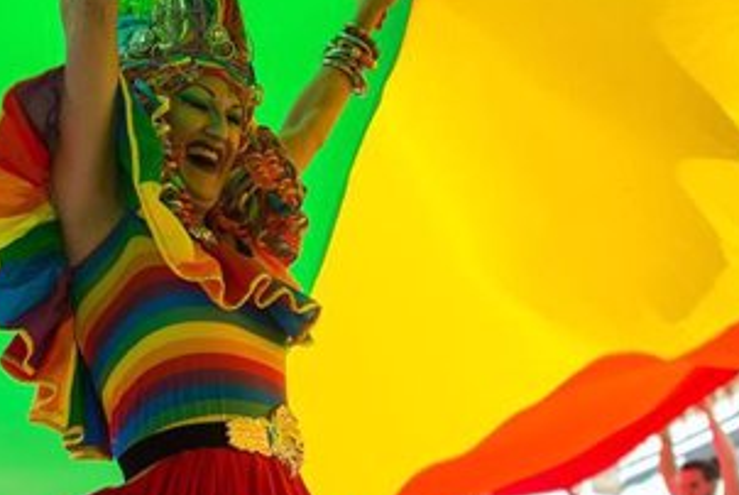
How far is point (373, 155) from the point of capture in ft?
12.8

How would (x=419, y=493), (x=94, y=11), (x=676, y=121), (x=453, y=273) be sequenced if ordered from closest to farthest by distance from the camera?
(x=94, y=11) < (x=676, y=121) < (x=453, y=273) < (x=419, y=493)

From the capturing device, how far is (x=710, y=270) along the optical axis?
13.0 feet

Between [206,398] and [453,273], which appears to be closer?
[206,398]

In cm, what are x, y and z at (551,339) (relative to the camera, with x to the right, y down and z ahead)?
(58, 29, 448)

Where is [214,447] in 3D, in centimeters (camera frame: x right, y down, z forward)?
(-23, 29, 203)

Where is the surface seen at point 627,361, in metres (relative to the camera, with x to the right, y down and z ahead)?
(0.83, 0.37, 4.58)

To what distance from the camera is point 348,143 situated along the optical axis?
3.75 m

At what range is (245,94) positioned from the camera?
2.29m

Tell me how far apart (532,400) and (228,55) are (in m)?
2.82

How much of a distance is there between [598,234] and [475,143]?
454 mm

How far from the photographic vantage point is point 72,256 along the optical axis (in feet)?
7.23

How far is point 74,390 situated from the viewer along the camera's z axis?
2265 millimetres

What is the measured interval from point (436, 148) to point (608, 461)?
239 centimetres

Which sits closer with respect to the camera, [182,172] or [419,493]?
[182,172]

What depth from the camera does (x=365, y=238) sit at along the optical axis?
4.25 metres

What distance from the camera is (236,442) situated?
6.74ft

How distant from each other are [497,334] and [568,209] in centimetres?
76

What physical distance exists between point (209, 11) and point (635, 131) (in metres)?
1.59

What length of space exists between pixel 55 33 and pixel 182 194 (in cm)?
137

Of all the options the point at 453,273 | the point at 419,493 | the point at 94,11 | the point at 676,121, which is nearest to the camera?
the point at 94,11

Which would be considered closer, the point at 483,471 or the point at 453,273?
the point at 453,273

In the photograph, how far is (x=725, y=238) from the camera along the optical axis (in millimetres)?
3873
